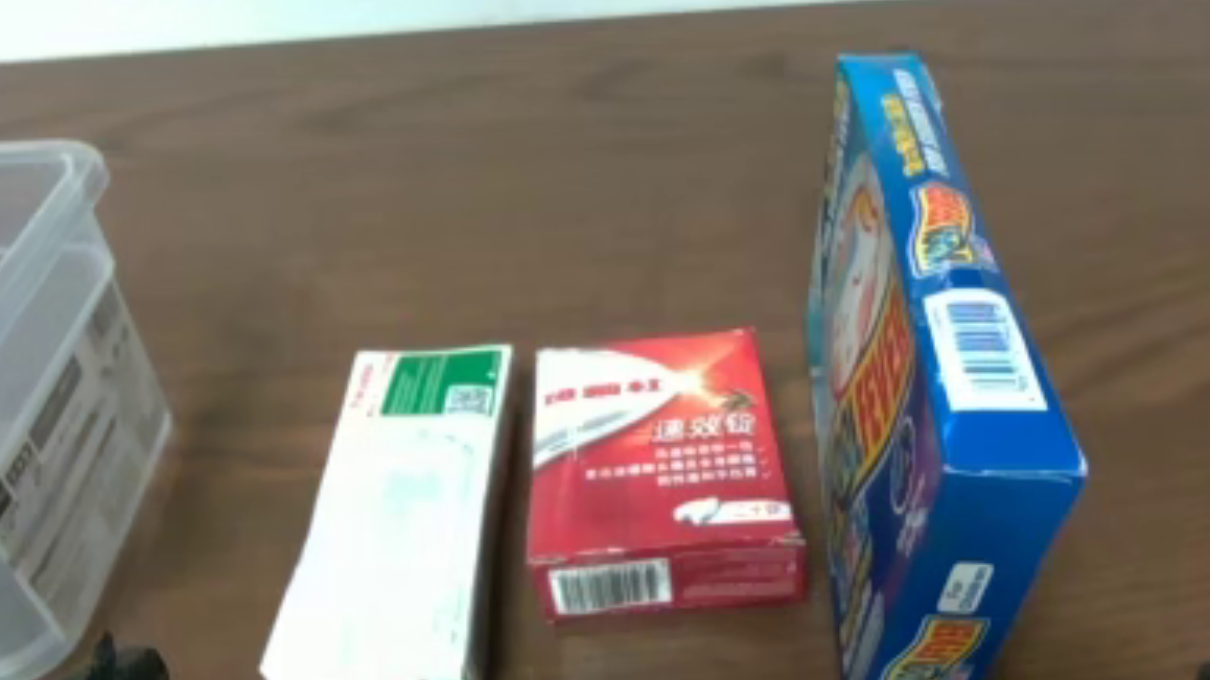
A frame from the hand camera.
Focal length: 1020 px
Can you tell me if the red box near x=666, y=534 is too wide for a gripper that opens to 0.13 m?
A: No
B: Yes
A: No

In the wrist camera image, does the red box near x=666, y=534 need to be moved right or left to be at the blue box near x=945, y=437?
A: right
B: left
A: right

